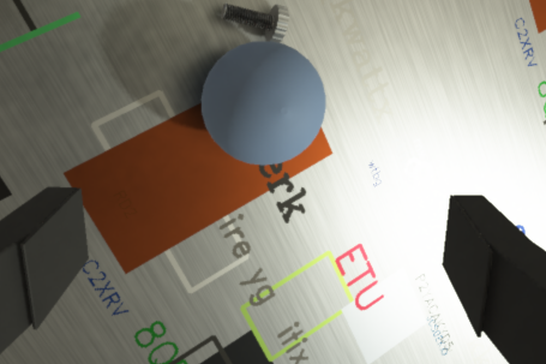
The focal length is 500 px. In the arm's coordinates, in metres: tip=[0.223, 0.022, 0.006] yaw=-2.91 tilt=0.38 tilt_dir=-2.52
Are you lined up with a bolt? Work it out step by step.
Bolt: at (267, 22)
Going straight down, the gripper lands at: (200, 151)
Gap right in the picture ≈ 0.023 m
Gap up in the picture ≈ 0.049 m
Picture right, in the arm's axes = (cos(yaw), sin(yaw)) = (cos(-2.91), sin(-2.91)) = (-0.973, -0.230)
Picture up, in the arm's axes = (-sin(yaw), cos(yaw)) = (0.230, -0.973)
Move = gap right · picture right + gap up · picture up = 0.023 · (-0.973, -0.230) + 0.049 · (0.230, -0.973) = (-0.011, -0.053) m
New position = tip + move = (0.223, 0.022) + (-0.011, -0.053) = (0.212, -0.031) m
Length of the move = √((-0.011)² + (-0.053)²) = 0.054 m
Lined up (within 0.02 m)? 0.054 ≥ 0.02, so no
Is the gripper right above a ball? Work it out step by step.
Ball: at (263, 102)
Going straight down, the gripper lands at: (200, 151)
Gap right in the picture ≈ 0.012 m
Gap up in the picture ≈ 0.023 m
Picture right, in the arm's axes = (cos(yaw), sin(yaw)) = (cos(-2.91), sin(-2.91)) = (-0.973, -0.230)
Picture up, in the arm's axes = (-sin(yaw), cos(yaw)) = (0.230, -0.973)
Move = gap right · picture right + gap up · picture up = 0.012 · (-0.973, -0.230) + 0.023 · (0.230, -0.973) = (-0.006, -0.025) m
New position = tip + move = (0.223, 0.022) + (-0.006, -0.025) = (0.217, -0.003) m
Length of the move = √((-0.006)² + (-0.025)²) = 0.026 m
Lined up (within 0.02 m)? 0.026 ≥ 0.02, so no
